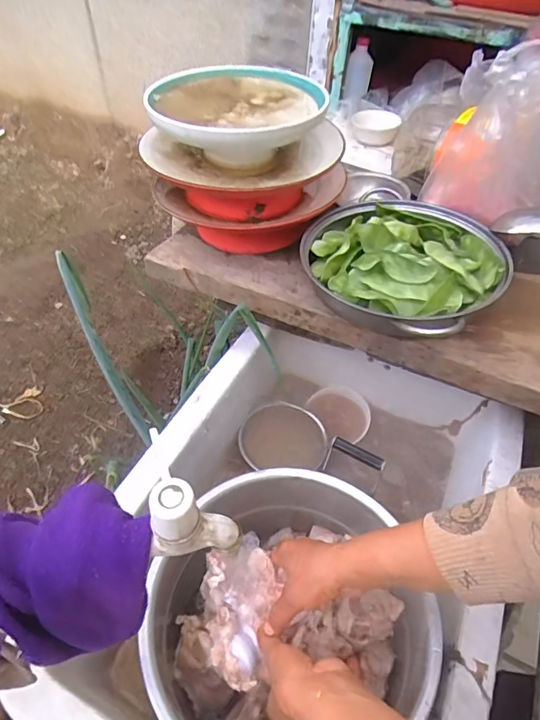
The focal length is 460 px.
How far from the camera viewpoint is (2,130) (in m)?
2.288

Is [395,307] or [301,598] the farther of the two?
[395,307]

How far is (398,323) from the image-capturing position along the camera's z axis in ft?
1.702

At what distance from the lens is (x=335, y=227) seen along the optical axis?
695 mm

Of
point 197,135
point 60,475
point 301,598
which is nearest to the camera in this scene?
point 301,598

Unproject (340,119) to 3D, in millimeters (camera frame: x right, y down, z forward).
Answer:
(170, -577, 1093)

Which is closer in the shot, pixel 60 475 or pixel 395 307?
pixel 395 307

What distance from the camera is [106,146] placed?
87.60 inches

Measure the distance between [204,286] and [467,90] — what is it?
2.068 ft

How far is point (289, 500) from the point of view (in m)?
0.564

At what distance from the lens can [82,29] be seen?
6.266 ft

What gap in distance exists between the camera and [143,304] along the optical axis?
1.716 m

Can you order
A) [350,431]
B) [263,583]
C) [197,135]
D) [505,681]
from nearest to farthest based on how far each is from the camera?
1. [263,583]
2. [197,135]
3. [350,431]
4. [505,681]

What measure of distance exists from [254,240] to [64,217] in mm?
1641

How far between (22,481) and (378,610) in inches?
43.21

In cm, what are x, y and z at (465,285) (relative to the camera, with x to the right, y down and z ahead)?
(24.9, -9.5, 58.1)

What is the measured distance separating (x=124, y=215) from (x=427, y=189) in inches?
61.41

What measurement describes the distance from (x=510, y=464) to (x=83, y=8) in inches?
89.05

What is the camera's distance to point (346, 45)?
106.0 centimetres

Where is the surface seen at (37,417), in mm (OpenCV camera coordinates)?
(-703, 174, 1376)

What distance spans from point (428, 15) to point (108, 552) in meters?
1.160

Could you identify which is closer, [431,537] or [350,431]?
[431,537]

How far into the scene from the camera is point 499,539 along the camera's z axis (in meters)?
0.319
